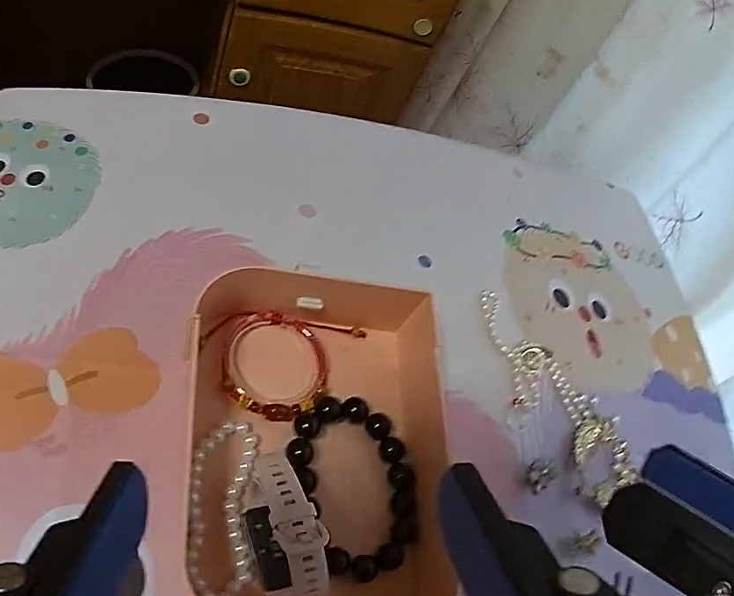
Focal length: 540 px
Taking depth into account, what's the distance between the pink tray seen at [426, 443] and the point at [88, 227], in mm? 238 mm
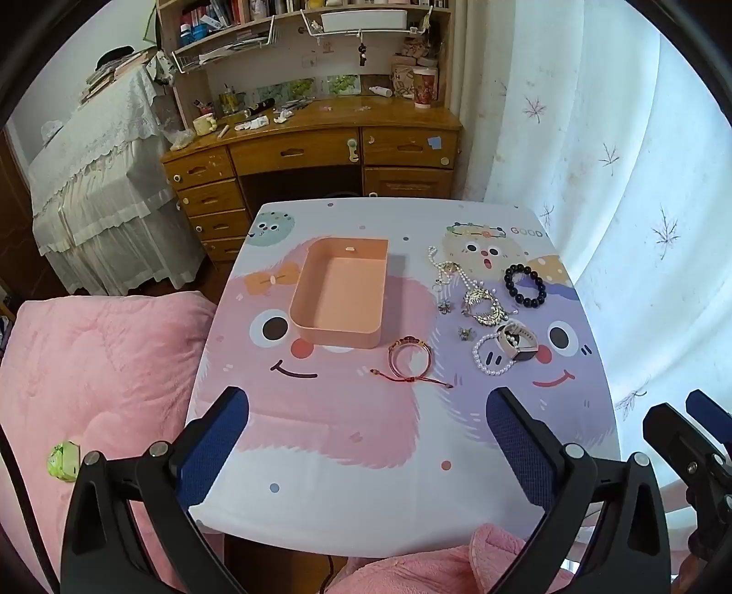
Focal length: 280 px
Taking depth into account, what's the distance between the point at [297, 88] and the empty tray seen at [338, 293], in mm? 1262 mm
